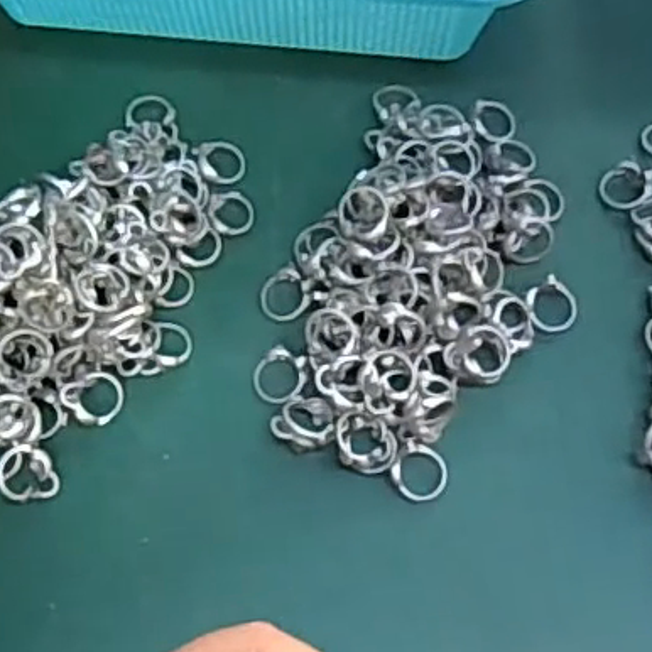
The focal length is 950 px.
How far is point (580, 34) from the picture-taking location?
0.464m

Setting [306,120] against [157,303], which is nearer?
[157,303]

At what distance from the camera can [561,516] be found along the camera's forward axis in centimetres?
35.7

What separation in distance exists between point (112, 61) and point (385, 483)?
0.778ft

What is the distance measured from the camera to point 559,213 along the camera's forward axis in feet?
1.354

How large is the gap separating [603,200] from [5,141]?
0.267 meters

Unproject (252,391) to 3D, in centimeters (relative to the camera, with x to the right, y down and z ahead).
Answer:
(-2.9, 2.6, 37.5)

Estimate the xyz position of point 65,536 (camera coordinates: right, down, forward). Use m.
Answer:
(-0.098, 0.079, 0.349)

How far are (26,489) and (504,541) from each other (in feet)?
0.587

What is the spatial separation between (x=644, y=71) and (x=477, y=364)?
0.181m

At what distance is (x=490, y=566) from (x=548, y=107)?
215mm

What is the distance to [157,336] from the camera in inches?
14.87

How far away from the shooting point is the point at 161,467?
0.363 meters

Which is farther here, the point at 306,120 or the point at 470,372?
the point at 306,120

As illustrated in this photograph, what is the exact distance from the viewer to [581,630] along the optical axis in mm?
339

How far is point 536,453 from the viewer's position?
0.367 m

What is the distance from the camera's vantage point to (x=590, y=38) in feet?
1.521

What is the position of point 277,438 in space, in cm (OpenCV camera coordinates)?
(-1.9, 4.3, 36.4)

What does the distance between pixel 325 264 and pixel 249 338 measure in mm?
43

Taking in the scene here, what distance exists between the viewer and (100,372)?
14.58 inches
